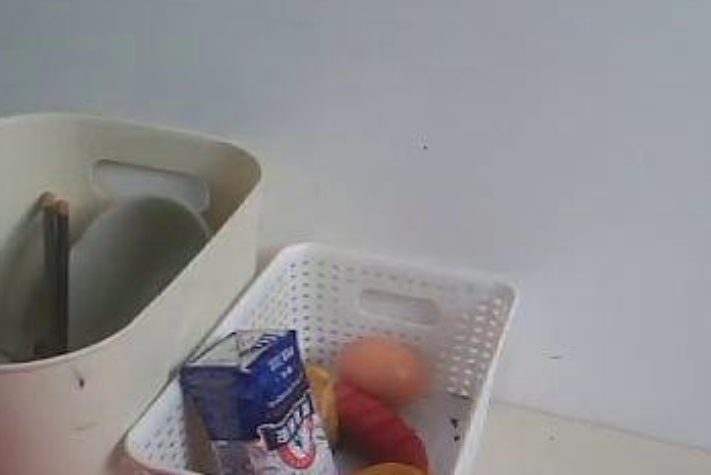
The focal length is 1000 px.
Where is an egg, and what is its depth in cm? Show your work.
Location: (381, 367)
Opposite edges: (345, 348), (427, 389)
Span in the image = sqrt((427 - 345)^2 + (389 - 348)^2) = 92 px
Physical span: about 5.7 cm
Depth = focal length * physical span / span in the image = 1000 * 5.7 / 92 = 62.0 cm
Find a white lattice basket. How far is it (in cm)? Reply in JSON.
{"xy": [335, 296], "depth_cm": 62.9}
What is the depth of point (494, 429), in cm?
61.8
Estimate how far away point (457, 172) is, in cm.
57.5
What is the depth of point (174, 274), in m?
0.621
